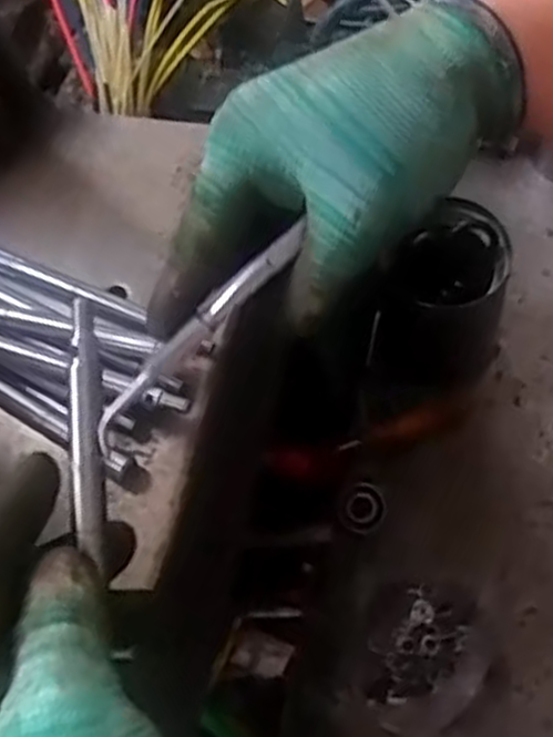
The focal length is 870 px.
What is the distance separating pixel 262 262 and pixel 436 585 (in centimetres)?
52.0

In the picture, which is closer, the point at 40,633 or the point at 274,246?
the point at 40,633

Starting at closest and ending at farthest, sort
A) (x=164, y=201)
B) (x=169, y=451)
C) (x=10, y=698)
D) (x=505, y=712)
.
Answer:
1. (x=10, y=698)
2. (x=169, y=451)
3. (x=164, y=201)
4. (x=505, y=712)

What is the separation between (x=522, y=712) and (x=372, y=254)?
576mm

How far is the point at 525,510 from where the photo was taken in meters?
0.813

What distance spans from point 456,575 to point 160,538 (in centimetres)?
43.8

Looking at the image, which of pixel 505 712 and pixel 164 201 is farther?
pixel 505 712

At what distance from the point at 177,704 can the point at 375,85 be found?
22.76 inches

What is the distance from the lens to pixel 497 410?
86.5 centimetres

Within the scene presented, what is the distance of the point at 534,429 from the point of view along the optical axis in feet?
2.807

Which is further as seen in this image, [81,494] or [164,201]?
[164,201]

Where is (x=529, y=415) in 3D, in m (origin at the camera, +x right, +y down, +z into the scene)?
(0.254, 0.046, 0.862)

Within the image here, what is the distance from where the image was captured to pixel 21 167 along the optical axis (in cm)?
50.3

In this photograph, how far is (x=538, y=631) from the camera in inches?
30.18

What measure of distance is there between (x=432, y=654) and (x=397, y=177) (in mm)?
545

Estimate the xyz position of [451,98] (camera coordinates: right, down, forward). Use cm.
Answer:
(6.1, -9.5, 29.4)

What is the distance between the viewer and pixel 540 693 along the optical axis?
752mm

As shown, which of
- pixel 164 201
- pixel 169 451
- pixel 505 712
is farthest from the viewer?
pixel 505 712

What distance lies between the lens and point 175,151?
493 mm

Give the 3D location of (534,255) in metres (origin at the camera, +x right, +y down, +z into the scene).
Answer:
(0.280, -0.123, 0.915)

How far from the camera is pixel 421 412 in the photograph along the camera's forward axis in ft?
2.714

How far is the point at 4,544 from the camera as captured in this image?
29.3 centimetres

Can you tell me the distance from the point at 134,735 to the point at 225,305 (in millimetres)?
137
